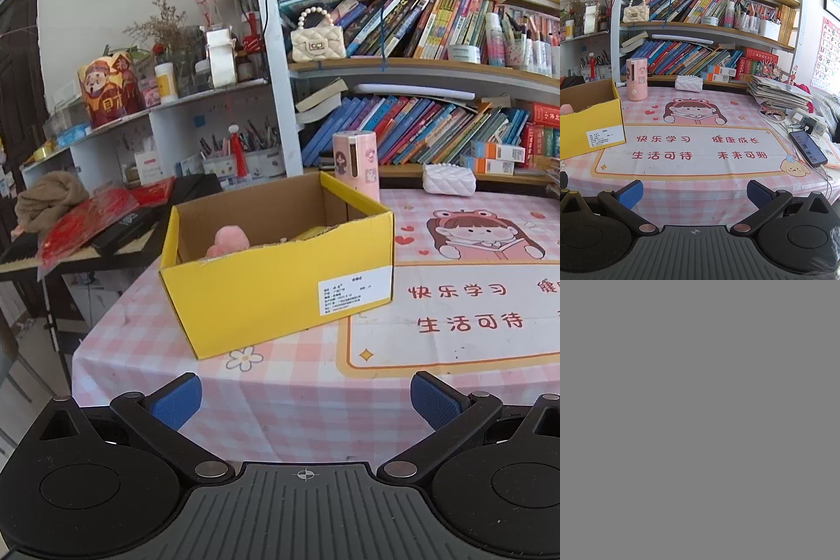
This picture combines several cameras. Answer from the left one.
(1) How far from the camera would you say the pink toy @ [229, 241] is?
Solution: ~40.9 centimetres
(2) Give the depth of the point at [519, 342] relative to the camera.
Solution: ~26.8 centimetres
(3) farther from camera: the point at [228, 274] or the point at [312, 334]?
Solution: the point at [312, 334]
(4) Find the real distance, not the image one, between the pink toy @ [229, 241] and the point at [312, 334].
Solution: ~16.1 centimetres
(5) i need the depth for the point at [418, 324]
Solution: ~32.5 centimetres
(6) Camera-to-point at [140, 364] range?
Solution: ~34.5 centimetres
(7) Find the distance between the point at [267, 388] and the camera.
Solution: ~30.0 centimetres
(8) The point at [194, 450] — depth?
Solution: ~6.6 centimetres
